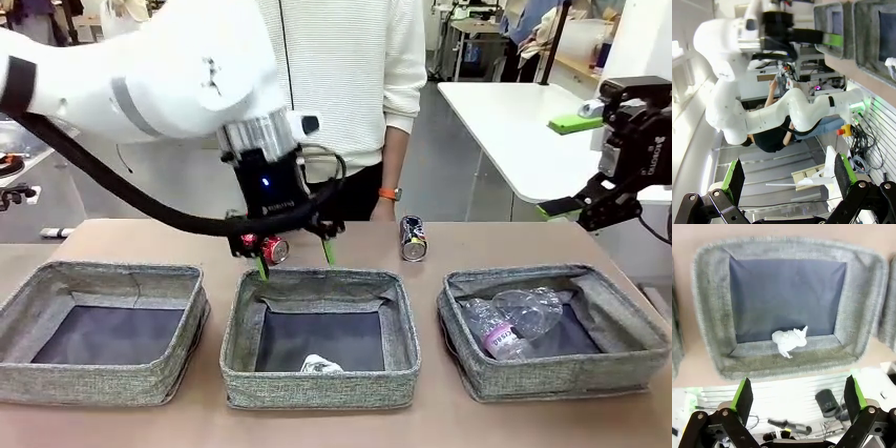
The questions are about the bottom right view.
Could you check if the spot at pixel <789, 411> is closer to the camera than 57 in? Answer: Yep
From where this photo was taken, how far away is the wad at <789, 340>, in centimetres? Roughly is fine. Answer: About 31 cm from the camera.
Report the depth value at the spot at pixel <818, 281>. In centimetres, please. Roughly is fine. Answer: The spot at pixel <818, 281> sits about 29 cm away.
